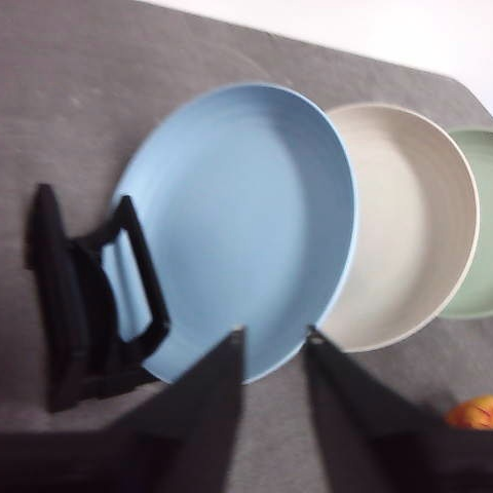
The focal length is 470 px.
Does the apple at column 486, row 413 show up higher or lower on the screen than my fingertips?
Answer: Lower
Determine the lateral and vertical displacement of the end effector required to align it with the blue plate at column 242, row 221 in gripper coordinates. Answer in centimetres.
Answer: Left: 2.2 cm / down: 2.3 cm
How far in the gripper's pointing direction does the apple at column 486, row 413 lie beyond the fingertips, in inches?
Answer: Approximately 7.4 in
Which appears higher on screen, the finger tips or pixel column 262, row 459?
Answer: The finger tips
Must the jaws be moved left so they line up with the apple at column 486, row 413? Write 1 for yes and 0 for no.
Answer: 0
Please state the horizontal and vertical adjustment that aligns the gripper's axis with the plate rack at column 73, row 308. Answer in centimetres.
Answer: Left: 10.8 cm / down: 4.7 cm
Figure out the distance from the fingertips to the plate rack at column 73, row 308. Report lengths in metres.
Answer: Approximately 0.161 m
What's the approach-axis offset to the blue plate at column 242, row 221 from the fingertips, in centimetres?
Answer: Approximately 18.8 cm
